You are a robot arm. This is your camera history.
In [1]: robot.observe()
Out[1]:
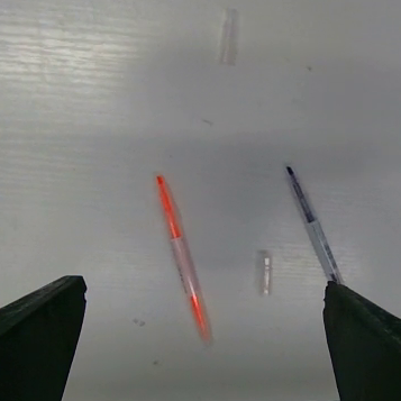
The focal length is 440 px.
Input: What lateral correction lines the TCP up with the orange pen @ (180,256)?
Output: For the orange pen @ (180,256): 24mm to the left.
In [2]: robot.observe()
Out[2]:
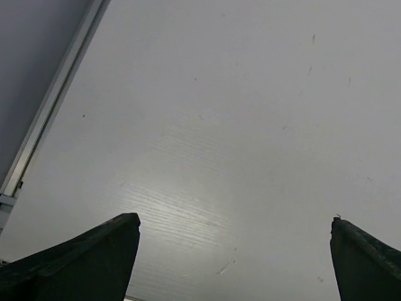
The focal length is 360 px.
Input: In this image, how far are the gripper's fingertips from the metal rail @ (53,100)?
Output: Close to 419mm.
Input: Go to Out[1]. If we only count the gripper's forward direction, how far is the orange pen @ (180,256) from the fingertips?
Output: 115mm from the fingertips.
